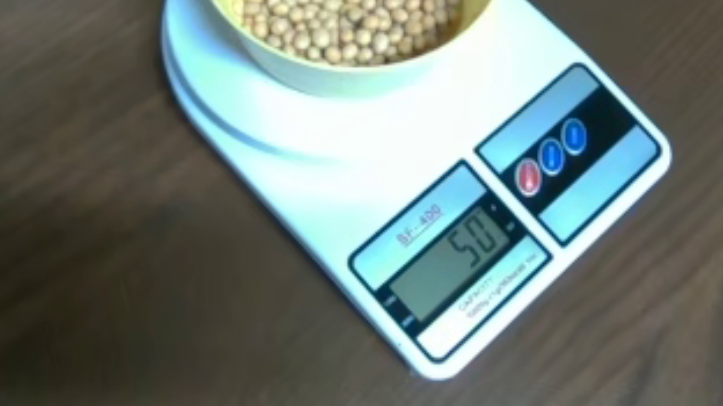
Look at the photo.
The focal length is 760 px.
Find the depth of the point at 473,281. (Unit: centimeters) Tell me briefly.
Answer: Roughly 30.2 centimetres.
The point at 596,54 closer than 20 centimetres to the lens? Yes or no?
Answer: no
Can you tell how far the point at 107,240 is from the camera, in centimeters? Tell me briefly.
Answer: Somewhere near 31.7 centimetres.
Give me the range from the camera to the point at 705,59. (Unit: centimeters) Tell me briefly.
Answer: Close to 36.5 centimetres.
If you stretched a string from the point at 156,337 straight to the point at 585,52, how long would it be, in centimeters? Tell me briefly.
Answer: Close to 23.6 centimetres.
